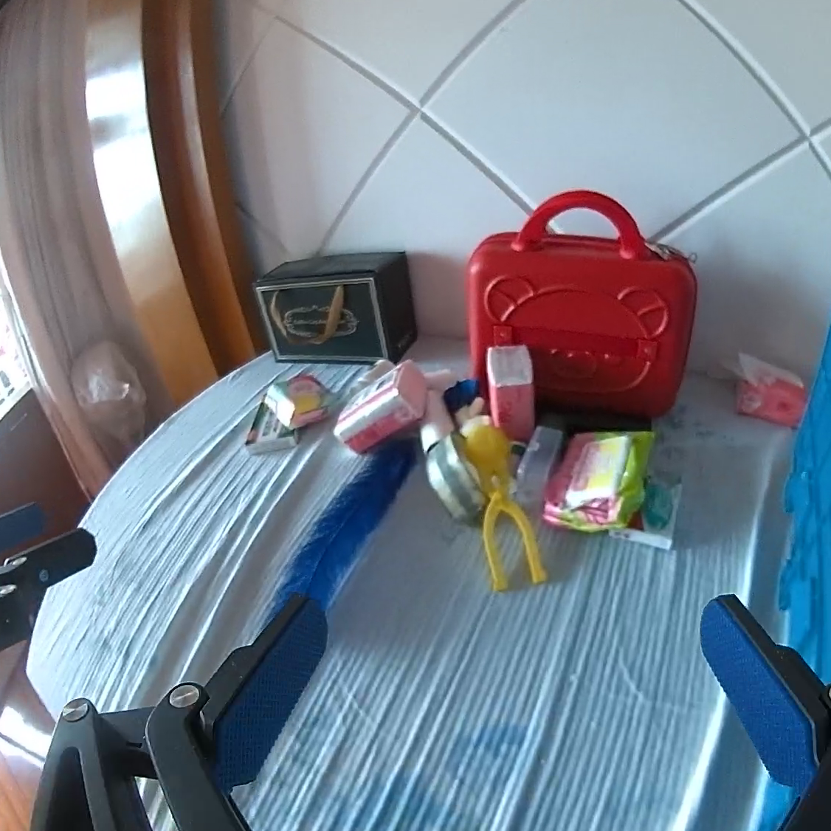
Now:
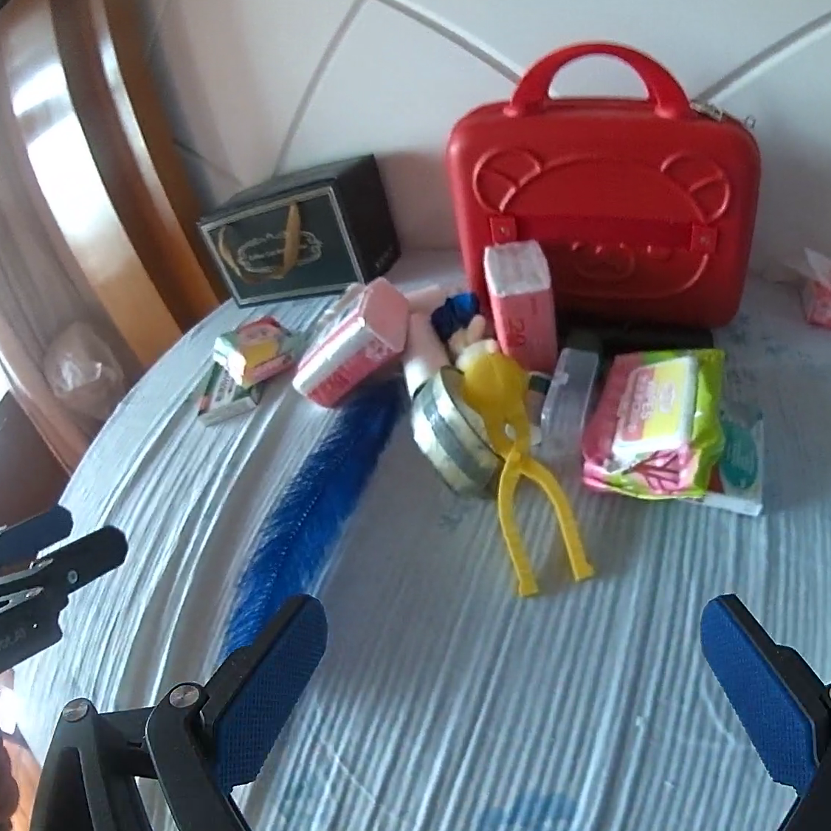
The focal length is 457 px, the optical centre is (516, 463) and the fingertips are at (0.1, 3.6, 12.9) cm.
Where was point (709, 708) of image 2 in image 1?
[624, 672]
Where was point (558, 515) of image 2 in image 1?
[525, 539]
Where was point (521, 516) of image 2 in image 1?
[499, 538]
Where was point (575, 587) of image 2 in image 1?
[533, 587]
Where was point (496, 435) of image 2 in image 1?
[485, 482]
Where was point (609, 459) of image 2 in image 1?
[562, 503]
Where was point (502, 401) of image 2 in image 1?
[492, 459]
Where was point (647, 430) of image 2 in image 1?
[590, 484]
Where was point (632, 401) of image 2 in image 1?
[583, 465]
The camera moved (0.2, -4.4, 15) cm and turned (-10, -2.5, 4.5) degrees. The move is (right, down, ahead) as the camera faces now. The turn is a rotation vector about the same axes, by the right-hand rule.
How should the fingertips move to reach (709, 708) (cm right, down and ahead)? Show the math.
Match in image 1: (624, 672)
Lens distortion: too large to triangulate
Depth by eye ≈ 24.3 cm
Right of the camera ≈ 12.3 cm
Down from the camera ≈ 15.7 cm
From the fingertips = (right, down, depth) - fingertips = (12.3, 15.7, 24.3) - (0.1, 3.6, 12.9) = (12.2, 12.1, 11.4) cm
Would closing now pinch that exact spot? no
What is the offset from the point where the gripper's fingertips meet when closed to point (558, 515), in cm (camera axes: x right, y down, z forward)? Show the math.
Match in image 1: (525, 539)
Lens distortion: small
With the camera's turn undone = (525, 539) rotated by (10, 2.5, -4.5) degrees = (548, 457)
Shift in y = 457 - 515 = -58 px
Pixels from centre = 457 - 463 = -6 px
Depth = (focal length * move down - pixels from centre * move ahead) / shift = (457 * (-4.4) - (-6) * 15) / (-58) = (-2010.8 - (-90)) / (-58) = -1920.8 / (-58) = 33.1 cm
Right of the camera = (x - centre x) * depth / focal length = (558 - 516) * 33.1 / 457 = 3.0 cm
Down from the camera = (y - centre y) * depth / focal length = (515 - 463) * 33.1 / 457 = 3.8 cm
From the fingertips = (right, down, depth) - fingertips = (3.0, 3.8, 33.1) - (0.1, 3.6, 12.9) = (2.9, 0.2, 20.2) cm
Would closing now pinch that exact spot? no
